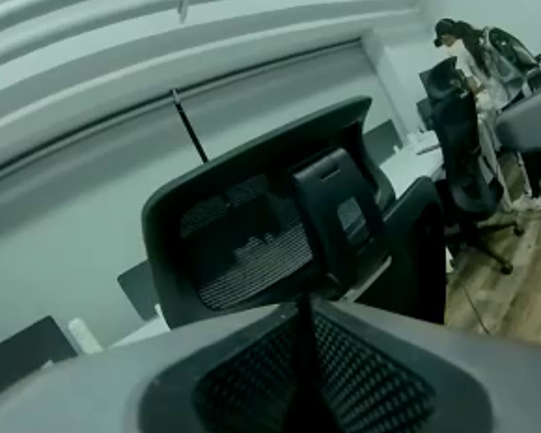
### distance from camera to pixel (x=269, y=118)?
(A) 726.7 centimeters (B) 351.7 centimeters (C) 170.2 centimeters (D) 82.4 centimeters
(C)

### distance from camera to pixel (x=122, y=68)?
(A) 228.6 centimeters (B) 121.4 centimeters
(B)

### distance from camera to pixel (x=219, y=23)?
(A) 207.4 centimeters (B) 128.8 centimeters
(B)

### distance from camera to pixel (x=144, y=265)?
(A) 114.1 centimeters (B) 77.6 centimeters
(A)

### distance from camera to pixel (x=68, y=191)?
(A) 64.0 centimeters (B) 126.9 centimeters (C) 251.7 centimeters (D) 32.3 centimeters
(B)

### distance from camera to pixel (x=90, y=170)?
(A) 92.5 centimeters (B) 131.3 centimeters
(B)

